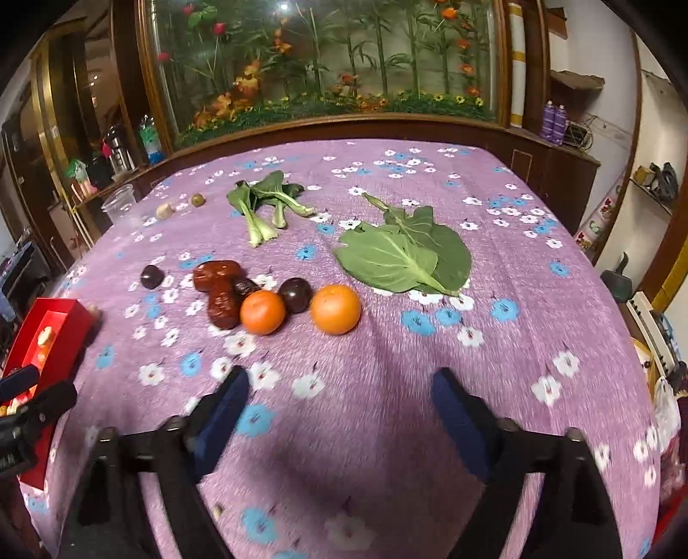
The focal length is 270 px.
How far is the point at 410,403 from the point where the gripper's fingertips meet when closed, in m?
0.05

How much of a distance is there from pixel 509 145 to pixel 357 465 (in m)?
1.44

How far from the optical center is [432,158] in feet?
1.45

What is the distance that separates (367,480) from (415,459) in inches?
1.14

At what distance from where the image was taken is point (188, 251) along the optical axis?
294 mm

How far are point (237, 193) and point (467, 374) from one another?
0.37 meters

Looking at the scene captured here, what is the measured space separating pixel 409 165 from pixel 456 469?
45.3cm

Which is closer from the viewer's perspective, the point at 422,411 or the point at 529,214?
the point at 422,411

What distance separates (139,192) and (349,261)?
1.59 m

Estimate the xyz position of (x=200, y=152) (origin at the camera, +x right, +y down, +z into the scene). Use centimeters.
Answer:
(-75.5, -77.8, 112.1)

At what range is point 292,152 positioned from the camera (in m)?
0.54

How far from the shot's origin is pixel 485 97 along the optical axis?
2.834 ft

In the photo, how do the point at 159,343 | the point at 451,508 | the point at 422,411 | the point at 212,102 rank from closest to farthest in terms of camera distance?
1. the point at 451,508
2. the point at 422,411
3. the point at 159,343
4. the point at 212,102

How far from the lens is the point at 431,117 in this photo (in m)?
0.95

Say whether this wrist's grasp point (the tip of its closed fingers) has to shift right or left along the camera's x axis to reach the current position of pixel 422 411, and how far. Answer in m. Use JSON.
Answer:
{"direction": "right", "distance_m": 0.048}

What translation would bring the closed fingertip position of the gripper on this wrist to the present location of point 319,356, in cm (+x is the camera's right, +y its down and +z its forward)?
(-1.6, 0.5, 4.9)

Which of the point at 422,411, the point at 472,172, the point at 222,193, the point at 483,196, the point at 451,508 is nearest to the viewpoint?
the point at 451,508

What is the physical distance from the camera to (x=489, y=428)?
0.07 metres

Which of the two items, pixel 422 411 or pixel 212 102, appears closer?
pixel 422 411

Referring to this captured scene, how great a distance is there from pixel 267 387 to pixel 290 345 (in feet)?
0.12

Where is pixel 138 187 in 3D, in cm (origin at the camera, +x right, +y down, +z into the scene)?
(-117.4, -63.7, 110.0)

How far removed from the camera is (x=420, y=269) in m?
0.21

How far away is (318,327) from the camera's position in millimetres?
183

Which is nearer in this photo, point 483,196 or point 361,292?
point 361,292

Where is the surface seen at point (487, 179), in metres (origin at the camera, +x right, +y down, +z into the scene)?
(0.250, -0.200, 0.365)

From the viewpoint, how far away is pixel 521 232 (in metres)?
0.26

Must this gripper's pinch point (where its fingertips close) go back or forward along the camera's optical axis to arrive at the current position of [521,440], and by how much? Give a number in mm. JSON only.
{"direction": "back", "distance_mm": 72}
